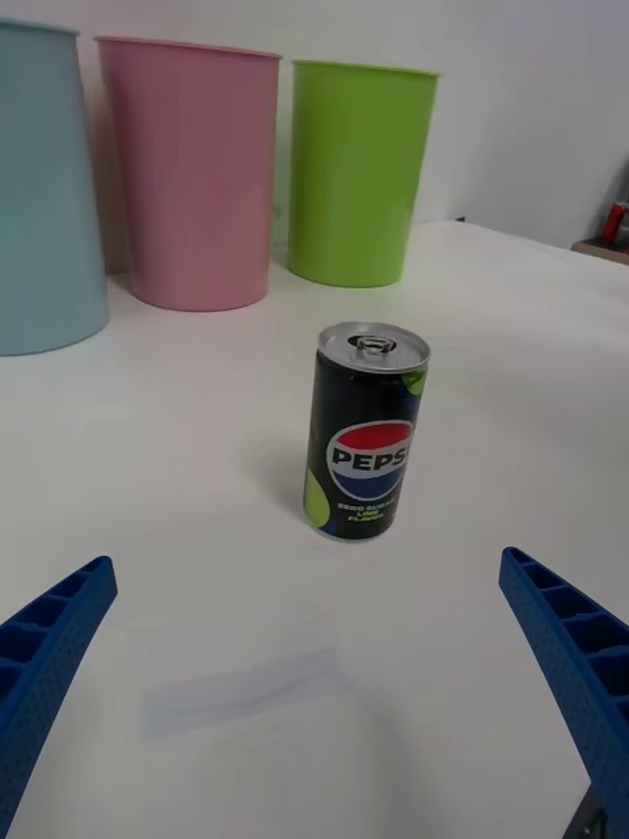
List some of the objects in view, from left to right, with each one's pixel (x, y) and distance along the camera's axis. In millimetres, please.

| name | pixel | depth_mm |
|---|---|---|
| light blue bin | [53, 285] | 407 |
| pink bin | [194, 126] | 431 |
| green bin | [359, 136] | 530 |
| black pepsi can | [370, 378] | 221 |

